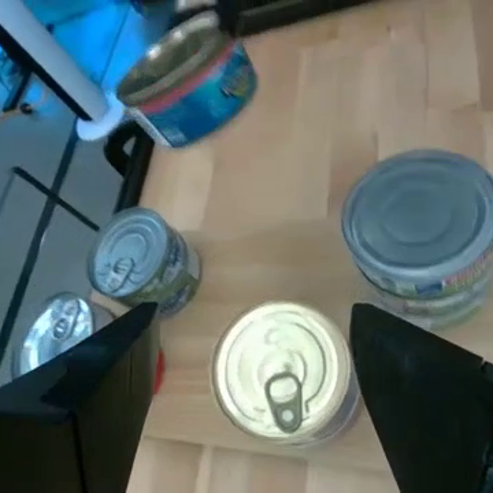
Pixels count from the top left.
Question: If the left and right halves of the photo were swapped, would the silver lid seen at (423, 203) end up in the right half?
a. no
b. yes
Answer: a. no

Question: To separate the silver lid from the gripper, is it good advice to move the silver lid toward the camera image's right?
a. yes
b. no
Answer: a. yes

